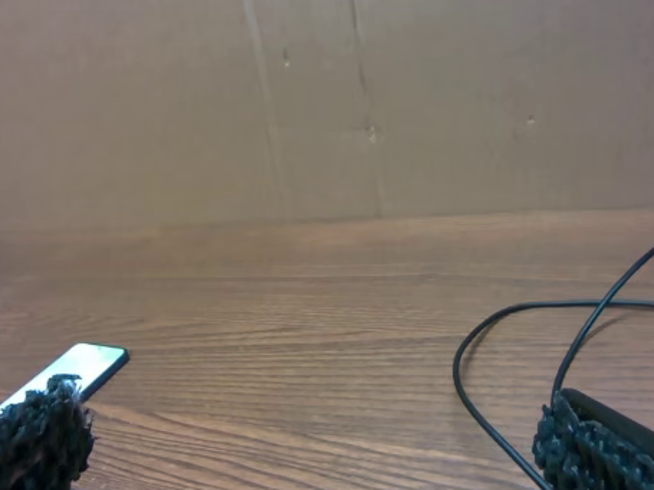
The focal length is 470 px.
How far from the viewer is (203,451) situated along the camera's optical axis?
0.335m

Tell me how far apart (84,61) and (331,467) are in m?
0.695

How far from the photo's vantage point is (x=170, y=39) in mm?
643

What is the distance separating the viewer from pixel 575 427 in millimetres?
88

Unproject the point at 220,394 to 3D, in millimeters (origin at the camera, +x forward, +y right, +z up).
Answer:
(385, -88, -123)

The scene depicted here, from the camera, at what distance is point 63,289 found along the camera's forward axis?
2.073 ft

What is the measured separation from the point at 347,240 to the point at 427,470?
352 millimetres

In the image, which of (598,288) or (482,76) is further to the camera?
(482,76)

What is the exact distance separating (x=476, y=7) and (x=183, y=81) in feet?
1.323

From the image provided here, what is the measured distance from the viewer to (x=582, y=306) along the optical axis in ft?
1.314

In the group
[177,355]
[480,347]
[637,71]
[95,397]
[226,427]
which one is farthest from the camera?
[637,71]

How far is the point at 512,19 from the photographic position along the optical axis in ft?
1.651

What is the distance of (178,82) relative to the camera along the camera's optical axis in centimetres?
66.9

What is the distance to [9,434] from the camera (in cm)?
7.0

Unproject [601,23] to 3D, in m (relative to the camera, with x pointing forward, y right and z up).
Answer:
(0.479, 0.284, 0.230)

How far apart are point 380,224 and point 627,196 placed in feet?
0.962

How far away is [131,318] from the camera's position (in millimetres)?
527

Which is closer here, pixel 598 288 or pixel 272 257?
pixel 598 288

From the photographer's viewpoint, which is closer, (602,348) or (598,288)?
(602,348)

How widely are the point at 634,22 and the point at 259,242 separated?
0.500 m

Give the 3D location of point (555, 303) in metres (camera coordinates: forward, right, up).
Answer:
(0.410, 0.200, -0.052)

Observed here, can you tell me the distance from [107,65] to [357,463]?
2.192 feet

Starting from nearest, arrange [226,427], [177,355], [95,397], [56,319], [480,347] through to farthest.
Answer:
[226,427] < [480,347] < [95,397] < [177,355] < [56,319]
